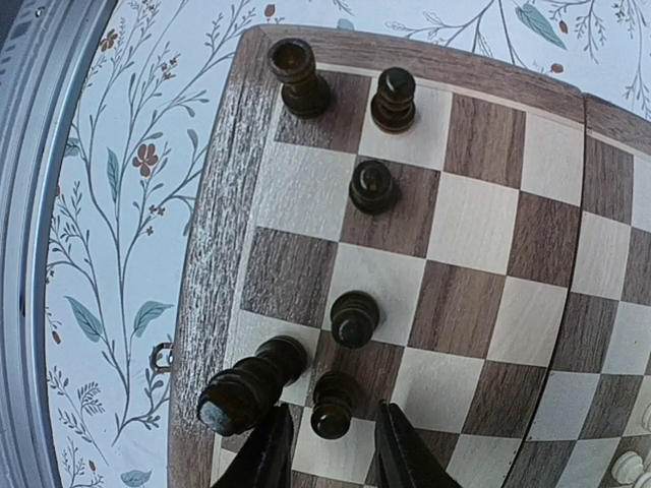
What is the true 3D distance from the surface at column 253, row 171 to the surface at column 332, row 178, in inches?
The distance is about 1.1 in.
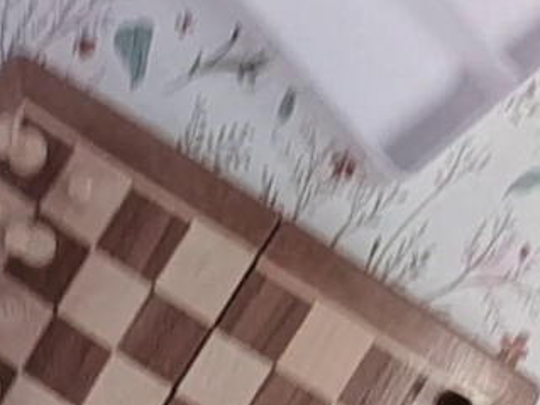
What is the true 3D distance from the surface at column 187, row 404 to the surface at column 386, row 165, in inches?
The distance is about 5.3 in.
